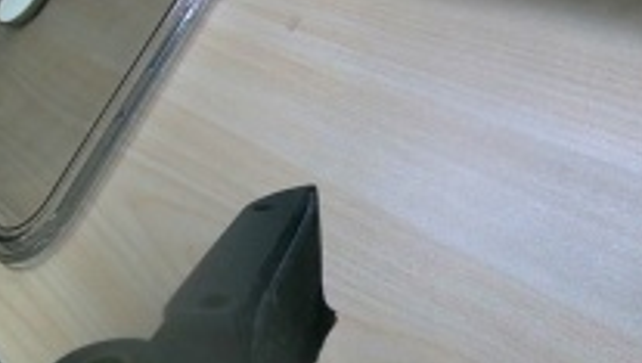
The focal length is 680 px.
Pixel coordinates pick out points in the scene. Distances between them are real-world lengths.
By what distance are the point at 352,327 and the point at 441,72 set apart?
0.238 feet

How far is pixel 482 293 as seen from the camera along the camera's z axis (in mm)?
149

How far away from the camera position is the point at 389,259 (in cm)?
16.9

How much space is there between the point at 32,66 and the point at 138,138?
108mm

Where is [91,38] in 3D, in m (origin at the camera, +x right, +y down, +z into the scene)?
(-0.098, -0.062, 0.317)

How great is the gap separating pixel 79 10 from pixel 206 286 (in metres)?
0.291

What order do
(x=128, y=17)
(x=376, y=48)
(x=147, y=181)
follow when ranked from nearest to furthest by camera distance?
1. (x=376, y=48)
2. (x=147, y=181)
3. (x=128, y=17)

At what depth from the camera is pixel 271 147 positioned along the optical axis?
214 mm

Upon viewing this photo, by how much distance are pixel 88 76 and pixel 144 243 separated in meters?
0.103

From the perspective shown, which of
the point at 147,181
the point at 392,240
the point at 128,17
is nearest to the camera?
the point at 392,240

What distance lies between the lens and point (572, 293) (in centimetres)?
13.5

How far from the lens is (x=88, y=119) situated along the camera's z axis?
289 mm

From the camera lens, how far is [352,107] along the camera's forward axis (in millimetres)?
200

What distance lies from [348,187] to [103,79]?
151 millimetres

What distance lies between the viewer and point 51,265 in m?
0.260

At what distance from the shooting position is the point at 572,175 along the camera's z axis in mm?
146

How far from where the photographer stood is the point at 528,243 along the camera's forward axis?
0.146 meters

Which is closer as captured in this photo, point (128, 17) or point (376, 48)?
point (376, 48)

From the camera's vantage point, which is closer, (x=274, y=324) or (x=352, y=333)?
(x=274, y=324)

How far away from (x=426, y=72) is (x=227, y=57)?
0.291 ft

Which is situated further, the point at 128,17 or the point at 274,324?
the point at 128,17

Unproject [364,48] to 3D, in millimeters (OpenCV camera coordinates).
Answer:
(14, -41, 207)

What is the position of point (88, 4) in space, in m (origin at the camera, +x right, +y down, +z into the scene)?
(-0.104, -0.081, 0.334)
